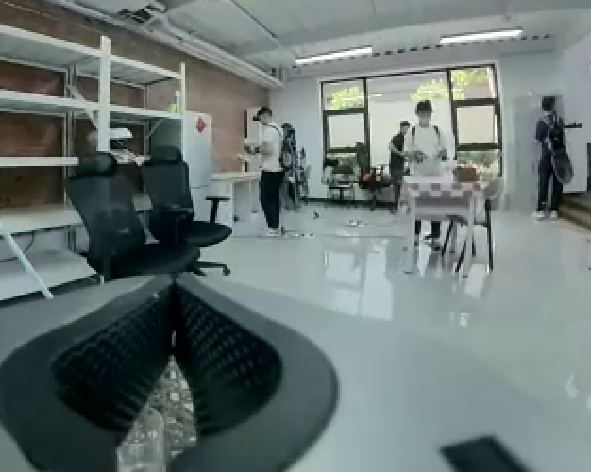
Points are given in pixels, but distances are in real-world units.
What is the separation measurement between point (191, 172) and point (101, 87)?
1.400 meters

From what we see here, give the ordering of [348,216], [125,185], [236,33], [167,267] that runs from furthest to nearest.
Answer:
[348,216], [236,33], [125,185], [167,267]

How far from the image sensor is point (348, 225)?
4.384 m

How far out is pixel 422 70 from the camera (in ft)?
16.076

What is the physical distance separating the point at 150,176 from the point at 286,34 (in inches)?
126.57

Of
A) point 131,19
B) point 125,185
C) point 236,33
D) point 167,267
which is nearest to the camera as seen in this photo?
point 167,267

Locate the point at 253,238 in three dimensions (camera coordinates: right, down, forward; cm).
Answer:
(-49.5, 4.3, 360.1)

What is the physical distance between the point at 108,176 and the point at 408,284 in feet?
8.365

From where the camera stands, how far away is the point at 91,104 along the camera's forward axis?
1.530m

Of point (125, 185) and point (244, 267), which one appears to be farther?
point (244, 267)

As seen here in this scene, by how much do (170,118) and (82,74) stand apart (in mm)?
993

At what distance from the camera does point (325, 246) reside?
351.6 centimetres

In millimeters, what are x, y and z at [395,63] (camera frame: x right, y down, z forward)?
(2066, -2967, 4895)

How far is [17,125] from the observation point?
55.31 inches

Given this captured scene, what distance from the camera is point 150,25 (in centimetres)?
220.8

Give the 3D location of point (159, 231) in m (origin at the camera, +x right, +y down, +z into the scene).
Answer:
(-0.972, 0.005, 1.974)

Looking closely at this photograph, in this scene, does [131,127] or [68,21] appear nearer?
[68,21]

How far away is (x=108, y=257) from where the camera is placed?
129.7cm

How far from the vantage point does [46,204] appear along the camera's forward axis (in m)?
1.813

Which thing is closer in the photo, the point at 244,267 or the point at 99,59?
the point at 99,59

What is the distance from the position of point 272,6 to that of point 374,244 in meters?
3.096

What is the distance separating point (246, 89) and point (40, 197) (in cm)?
411.6

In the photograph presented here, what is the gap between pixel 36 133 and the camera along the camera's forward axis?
5.179 feet
